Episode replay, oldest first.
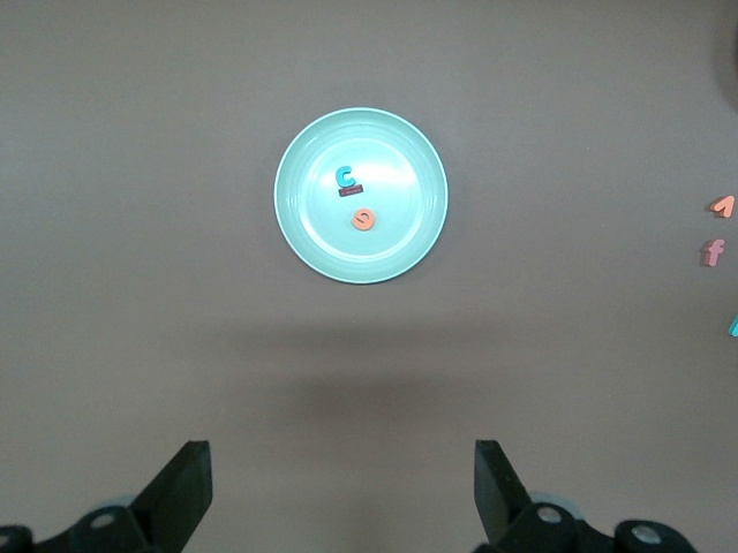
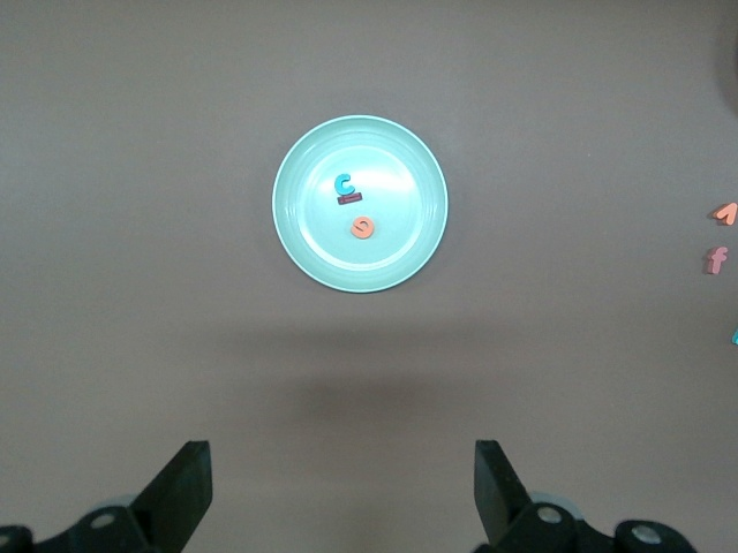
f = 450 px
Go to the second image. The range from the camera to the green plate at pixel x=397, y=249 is 528 millimeters.
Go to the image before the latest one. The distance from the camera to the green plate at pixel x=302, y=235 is 525 millimeters.
